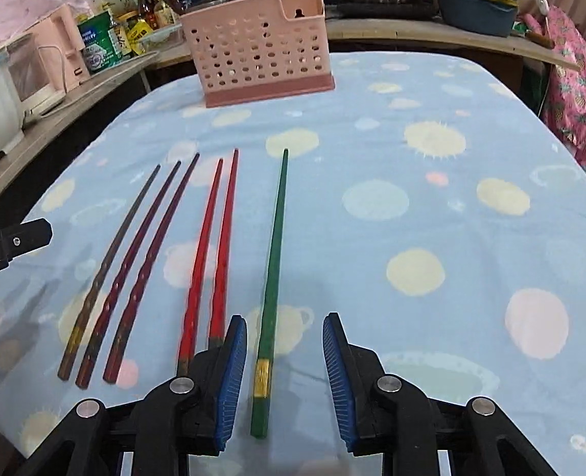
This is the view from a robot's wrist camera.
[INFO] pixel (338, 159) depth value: 26.8 cm.
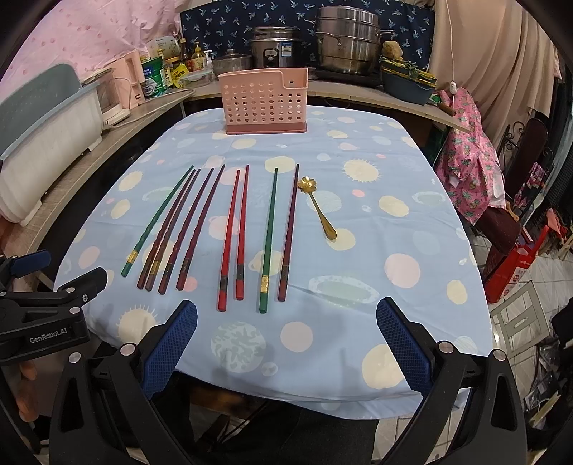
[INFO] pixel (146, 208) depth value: 31.1 cm.
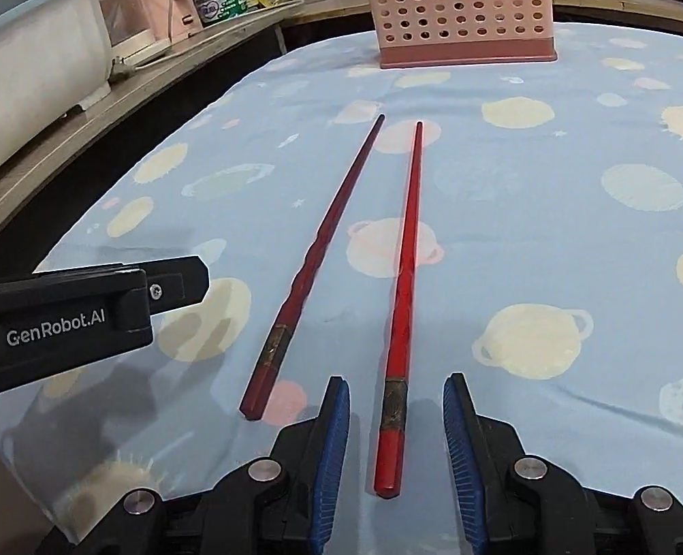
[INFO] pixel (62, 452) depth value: 15.5 cm.
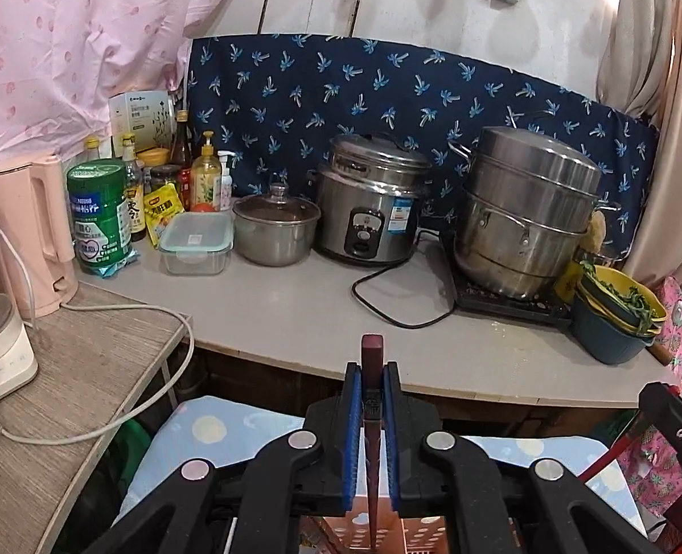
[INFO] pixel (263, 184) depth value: 106.8 cm.
